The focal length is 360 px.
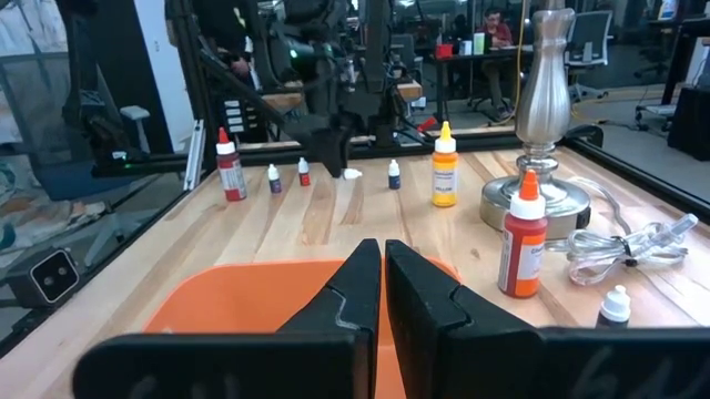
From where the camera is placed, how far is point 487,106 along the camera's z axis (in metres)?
3.788

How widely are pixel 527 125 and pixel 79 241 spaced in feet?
8.693

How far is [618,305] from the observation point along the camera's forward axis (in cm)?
26.6

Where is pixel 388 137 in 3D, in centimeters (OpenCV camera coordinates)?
(7.4, -12.5, 75.1)

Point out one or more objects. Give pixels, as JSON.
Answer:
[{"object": "white cap", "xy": [352, 173]}]

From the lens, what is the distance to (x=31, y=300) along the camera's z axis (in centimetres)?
35.5

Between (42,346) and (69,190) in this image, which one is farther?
(69,190)

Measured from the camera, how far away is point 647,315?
30.3 centimetres

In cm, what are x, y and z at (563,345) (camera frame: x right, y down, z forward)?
(2.1, 1.5, 3.5)

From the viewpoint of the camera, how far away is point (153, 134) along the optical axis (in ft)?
7.910

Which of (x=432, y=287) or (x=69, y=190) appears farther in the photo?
(x=69, y=190)

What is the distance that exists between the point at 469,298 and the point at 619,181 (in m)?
0.619

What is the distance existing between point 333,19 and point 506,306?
426 millimetres

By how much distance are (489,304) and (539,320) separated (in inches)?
11.27

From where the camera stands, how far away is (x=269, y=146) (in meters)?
0.821

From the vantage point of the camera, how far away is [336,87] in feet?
1.735

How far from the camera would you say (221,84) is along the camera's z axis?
72.0 cm

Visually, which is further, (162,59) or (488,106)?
(488,106)
